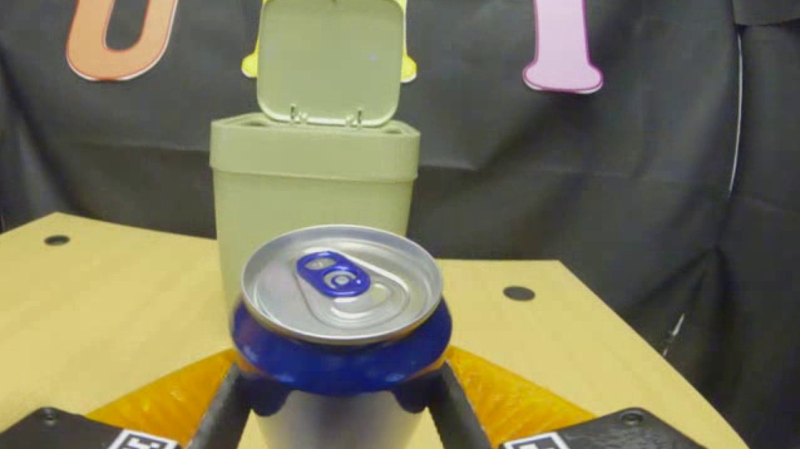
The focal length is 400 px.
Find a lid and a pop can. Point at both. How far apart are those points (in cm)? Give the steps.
Lid: at (326, 30), depth ≈ 48.8 cm
Pop can: at (337, 321), depth ≈ 9.2 cm
Difference in the image plane ≈ 25.4 cm
Depth difference = 48.8 - 9.2 = 39.6 cm
Total distance = sqrt(difference in the image plane^2 + depth difference^2) = sqrt(25.4^2 + 39.6^2) = 47.0 cm
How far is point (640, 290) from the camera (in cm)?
68.1
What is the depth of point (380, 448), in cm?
10.3
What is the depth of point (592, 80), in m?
0.633
